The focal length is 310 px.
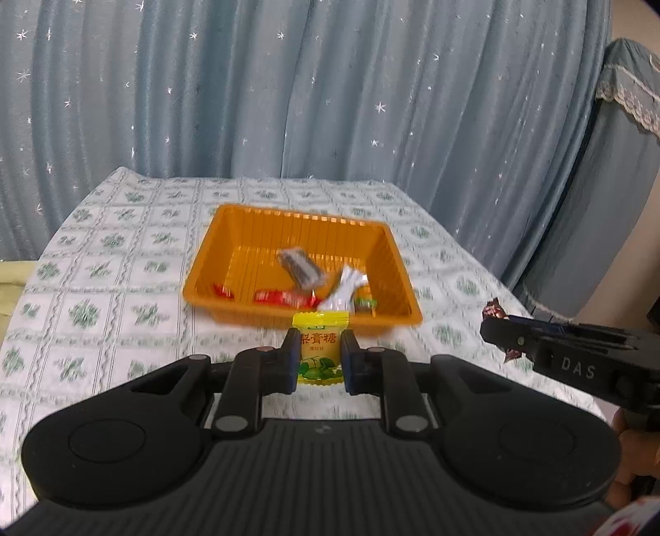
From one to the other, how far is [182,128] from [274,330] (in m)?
0.592

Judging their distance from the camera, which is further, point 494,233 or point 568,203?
point 494,233

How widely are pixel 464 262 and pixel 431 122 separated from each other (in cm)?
55.0

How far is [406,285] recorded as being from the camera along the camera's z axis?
388 mm

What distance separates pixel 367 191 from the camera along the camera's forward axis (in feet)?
2.549

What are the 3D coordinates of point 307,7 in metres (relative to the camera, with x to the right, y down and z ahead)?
(-0.031, -0.581, 0.529)

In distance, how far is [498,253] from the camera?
1296mm

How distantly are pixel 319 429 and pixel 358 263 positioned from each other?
45.5 cm

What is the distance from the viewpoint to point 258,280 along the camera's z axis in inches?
17.22

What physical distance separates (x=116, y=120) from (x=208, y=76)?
257mm

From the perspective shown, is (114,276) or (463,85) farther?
(463,85)

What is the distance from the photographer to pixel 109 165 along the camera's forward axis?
0.631m

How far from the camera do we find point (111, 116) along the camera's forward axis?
1.833ft

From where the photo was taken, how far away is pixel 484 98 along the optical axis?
2.587 ft

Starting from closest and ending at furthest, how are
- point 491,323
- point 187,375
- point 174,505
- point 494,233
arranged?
point 174,505
point 187,375
point 491,323
point 494,233

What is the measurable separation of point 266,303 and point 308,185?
0.451 m

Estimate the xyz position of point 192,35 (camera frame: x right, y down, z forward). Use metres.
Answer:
(-0.297, -0.520, 0.522)

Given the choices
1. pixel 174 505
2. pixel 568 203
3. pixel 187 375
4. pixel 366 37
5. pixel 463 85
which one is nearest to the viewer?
pixel 174 505

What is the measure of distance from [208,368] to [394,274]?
356 mm

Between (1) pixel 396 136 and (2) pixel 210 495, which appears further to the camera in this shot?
(1) pixel 396 136

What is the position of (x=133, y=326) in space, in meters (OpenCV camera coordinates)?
(-0.234, 0.082, 0.325)

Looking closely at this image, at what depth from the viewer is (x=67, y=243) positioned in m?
0.411

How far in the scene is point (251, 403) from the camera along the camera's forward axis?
0.068 metres
